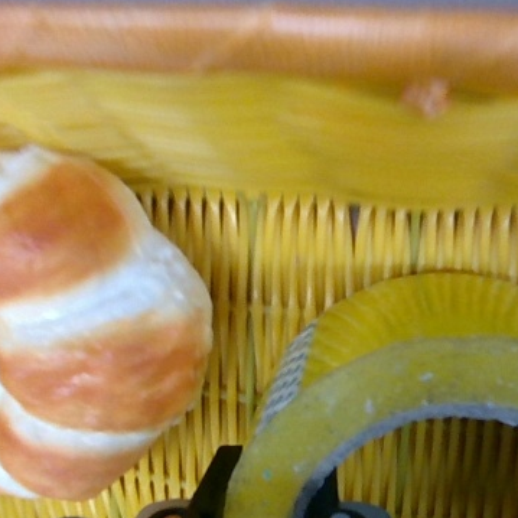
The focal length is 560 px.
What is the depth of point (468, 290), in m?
0.137
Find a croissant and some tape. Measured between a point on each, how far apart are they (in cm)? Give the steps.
Croissant: pixel (71, 315), depth ≈ 12.5 cm
Tape: pixel (489, 370), depth ≈ 10.7 cm
Gap across the image ≈ 8.8 cm
Depth gap = 12.5 - 10.7 = 1.8 cm
Total distance = √(gap across the image² + depth gap²) = √(8.8² + 1.8²) = 9.0 cm
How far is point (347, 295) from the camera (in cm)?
16.7
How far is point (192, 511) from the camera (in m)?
0.122
